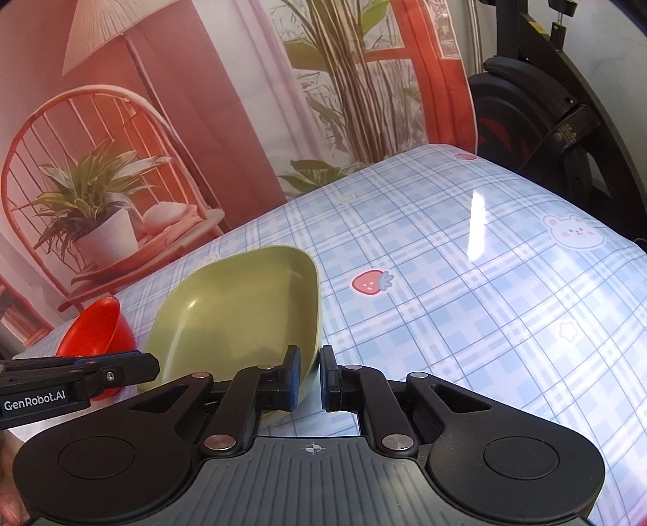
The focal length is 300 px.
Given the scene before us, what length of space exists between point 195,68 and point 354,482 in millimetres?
480

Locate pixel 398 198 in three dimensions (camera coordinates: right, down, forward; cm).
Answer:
(8.6, -8.2, 28.1)

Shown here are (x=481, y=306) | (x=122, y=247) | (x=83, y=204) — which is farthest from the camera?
(x=122, y=247)

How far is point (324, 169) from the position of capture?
1.619ft

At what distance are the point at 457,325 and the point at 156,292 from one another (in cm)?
31.5

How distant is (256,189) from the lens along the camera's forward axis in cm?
49.5

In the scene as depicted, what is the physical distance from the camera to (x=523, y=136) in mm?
432

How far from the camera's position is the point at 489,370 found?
0.14 meters

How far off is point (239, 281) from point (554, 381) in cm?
22.6

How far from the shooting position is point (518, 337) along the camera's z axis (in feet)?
0.49

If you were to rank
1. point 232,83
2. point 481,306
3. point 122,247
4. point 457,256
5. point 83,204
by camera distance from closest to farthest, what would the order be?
point 481,306, point 457,256, point 232,83, point 83,204, point 122,247

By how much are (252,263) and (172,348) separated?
8.9 cm

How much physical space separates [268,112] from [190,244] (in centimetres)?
27.1

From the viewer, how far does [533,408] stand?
11.8cm

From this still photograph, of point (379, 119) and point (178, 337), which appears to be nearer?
point (178, 337)

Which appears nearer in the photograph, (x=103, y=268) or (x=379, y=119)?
(x=379, y=119)

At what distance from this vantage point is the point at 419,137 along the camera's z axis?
470 mm

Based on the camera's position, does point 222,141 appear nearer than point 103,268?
Yes

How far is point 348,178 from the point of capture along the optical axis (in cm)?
35.0

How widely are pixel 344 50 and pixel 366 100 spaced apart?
95 mm

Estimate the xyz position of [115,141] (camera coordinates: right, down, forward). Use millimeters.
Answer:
(-306, -221, 363)

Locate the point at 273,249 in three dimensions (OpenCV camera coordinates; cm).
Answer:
(-2.6, -2.4, 21.4)

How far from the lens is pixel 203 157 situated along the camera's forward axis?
0.43 metres
